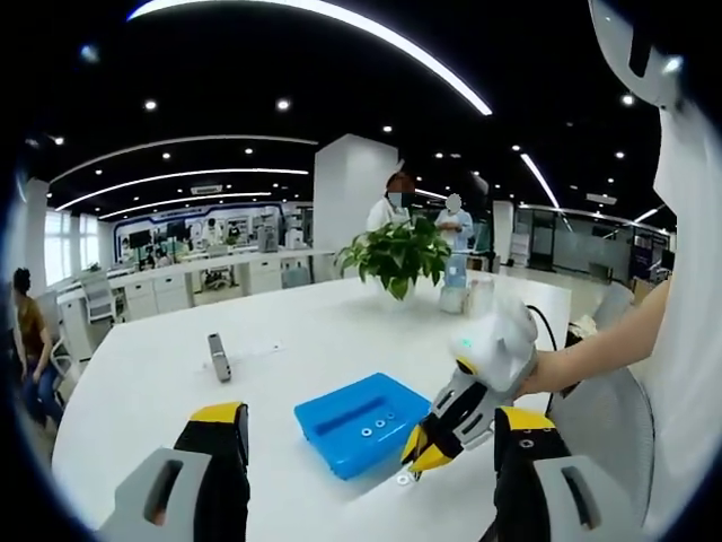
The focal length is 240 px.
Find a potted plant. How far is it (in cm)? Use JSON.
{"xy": [397, 253], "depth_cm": 71.5}
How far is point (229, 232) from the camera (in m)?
4.61
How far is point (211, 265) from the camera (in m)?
2.17
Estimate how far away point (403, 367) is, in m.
0.50
